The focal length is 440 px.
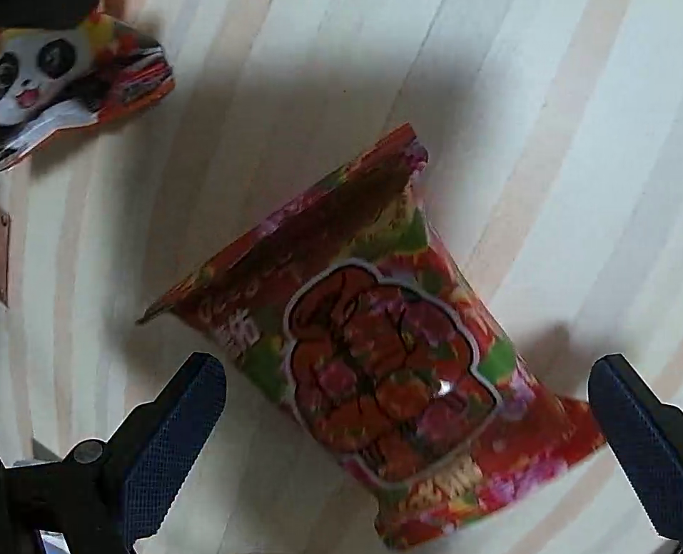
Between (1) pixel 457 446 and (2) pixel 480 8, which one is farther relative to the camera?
(1) pixel 457 446

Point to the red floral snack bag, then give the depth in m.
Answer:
[388, 347], 0.125 m

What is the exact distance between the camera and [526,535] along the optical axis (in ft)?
0.569

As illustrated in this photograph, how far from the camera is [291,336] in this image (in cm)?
13.0

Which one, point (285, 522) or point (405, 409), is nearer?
point (405, 409)

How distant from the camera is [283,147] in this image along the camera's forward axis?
0.127m

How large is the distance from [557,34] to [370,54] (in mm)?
56

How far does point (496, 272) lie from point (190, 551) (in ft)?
0.800

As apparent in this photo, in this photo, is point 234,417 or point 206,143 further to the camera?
point 234,417

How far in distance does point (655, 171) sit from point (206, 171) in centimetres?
14.4

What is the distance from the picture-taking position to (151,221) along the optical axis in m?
0.144

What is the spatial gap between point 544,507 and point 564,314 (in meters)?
0.102

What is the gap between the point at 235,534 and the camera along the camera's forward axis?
0.203 meters

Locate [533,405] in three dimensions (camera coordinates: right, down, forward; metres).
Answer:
(0.059, 0.042, 0.124)

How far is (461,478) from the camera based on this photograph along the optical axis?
0.130m

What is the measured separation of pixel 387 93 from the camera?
0.116 meters

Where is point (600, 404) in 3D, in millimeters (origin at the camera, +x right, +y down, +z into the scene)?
(65, 35, 96)

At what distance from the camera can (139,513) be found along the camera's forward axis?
6.9cm
